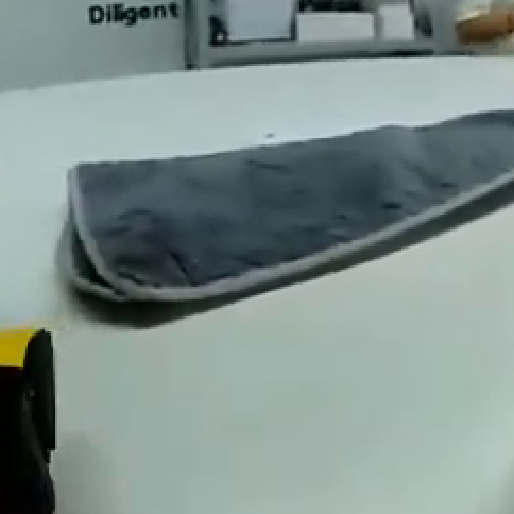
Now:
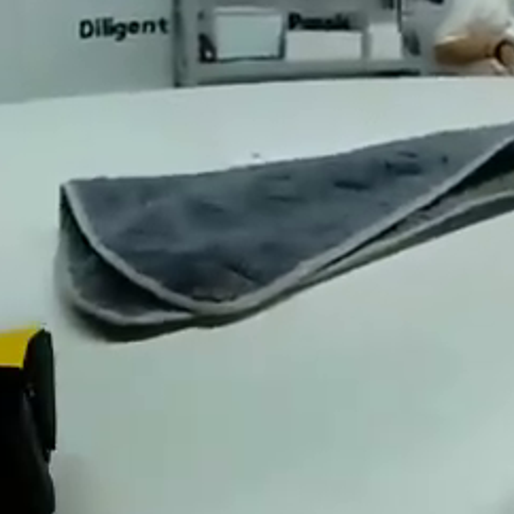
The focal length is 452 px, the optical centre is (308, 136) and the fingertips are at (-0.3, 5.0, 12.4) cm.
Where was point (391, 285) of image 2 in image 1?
[403, 269]
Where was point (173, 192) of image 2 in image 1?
[182, 174]
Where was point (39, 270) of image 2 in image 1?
[44, 253]
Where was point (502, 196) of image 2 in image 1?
out of view
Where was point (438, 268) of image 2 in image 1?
[451, 252]
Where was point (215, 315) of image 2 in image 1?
[220, 300]
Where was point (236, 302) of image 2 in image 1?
[243, 286]
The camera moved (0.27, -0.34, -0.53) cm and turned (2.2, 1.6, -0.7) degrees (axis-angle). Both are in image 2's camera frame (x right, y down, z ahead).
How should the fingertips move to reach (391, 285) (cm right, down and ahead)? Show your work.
Match in image 1: (403, 269)
Lens distortion: small
Corrected for the turn = (403, 269) rotated by (-2.2, -1.6, 0.7) degrees = (389, 288)
Disparity in y = 288 - 285 = 3 px, too small to triangulate
Depth by eye ≈ 22.5 cm
Right of the camera ≈ 4.4 cm
Down from the camera ≈ 7.8 cm
From the fingertips = (right, down, depth) - fingertips = (4.4, 7.8, 22.5) - (-0.3, 5.0, 12.4) = (4.7, 2.8, 10.1) cm
If I closed now, would that point be between the fingertips? no
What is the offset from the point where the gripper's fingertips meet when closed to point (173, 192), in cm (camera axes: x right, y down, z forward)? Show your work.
Match in image 1: (182, 174)
Lens distortion: small
Corrected for the turn = (182, 174) rotated by (-2.2, -1.6, 0.7) degrees = (167, 190)
Disparity in x = 167 - 173 = -6 px, too small to triangulate
Depth by eye ≈ 28.7 cm
Right of the camera ≈ -8.9 cm
Down from the camera ≈ 3.7 cm
From the fingertips = (right, down, depth) - fingertips = (-8.9, 3.7, 28.7) - (-0.3, 5.0, 12.4) = (-8.6, -1.3, 16.3) cm
If I closed now, would that point be between the fingertips? no
